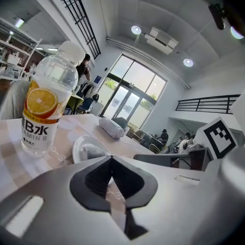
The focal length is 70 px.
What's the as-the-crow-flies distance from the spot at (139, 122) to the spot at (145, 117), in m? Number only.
0.47

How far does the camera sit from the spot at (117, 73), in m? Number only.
3.85

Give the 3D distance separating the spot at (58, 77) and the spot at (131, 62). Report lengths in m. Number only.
5.23

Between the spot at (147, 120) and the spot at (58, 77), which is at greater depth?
spot at (147, 120)

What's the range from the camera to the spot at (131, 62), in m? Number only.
3.74

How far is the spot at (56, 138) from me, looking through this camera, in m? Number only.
0.14

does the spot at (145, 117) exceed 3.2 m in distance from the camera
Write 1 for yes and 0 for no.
1

